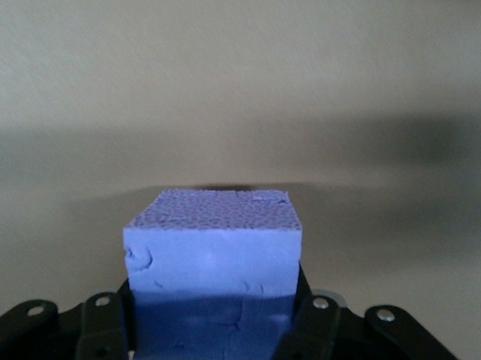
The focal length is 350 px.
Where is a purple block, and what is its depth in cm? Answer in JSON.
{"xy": [213, 257], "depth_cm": 11.8}
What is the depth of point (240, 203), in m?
0.155
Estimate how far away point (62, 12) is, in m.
0.175
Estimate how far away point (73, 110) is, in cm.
18.3
